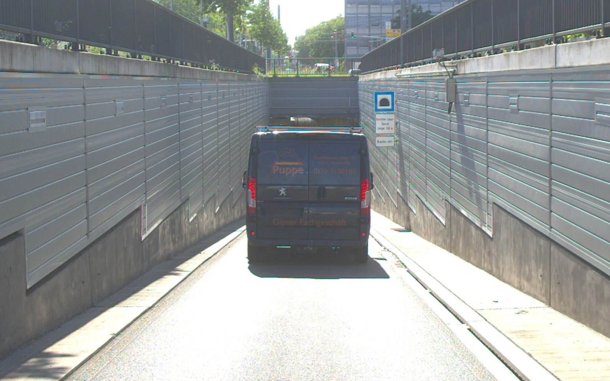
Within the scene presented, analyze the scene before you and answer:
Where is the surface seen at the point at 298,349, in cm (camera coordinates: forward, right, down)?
(1150, -5, 136)

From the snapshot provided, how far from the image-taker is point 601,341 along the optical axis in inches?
458

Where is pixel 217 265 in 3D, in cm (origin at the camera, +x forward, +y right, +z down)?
(2189, -144, 123)

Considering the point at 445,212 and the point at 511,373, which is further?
the point at 445,212

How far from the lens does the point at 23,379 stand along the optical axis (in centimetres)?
946

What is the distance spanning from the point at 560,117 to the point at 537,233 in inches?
77.1

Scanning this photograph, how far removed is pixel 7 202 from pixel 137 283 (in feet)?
22.6

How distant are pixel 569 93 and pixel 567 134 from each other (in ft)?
1.40

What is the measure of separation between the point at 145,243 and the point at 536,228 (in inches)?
207

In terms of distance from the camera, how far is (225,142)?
1284 inches

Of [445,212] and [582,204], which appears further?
[445,212]

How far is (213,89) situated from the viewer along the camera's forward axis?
29.3 metres

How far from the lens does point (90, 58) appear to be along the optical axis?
14.1m

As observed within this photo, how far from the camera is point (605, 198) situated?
1174 cm

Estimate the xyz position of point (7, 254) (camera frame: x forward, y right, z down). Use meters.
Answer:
(9.96, -2.22, 0.48)

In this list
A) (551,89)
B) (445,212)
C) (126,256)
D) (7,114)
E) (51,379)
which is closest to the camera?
(51,379)

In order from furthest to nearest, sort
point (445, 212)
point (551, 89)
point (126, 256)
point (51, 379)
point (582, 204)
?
point (445, 212), point (126, 256), point (551, 89), point (582, 204), point (51, 379)

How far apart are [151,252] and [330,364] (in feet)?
27.2

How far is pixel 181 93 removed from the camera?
22.1 meters

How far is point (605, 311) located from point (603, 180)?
1.16 metres

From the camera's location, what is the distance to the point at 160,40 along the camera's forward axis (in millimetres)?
21440

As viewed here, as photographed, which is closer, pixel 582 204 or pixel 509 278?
pixel 582 204

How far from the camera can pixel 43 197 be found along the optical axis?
36.7 feet
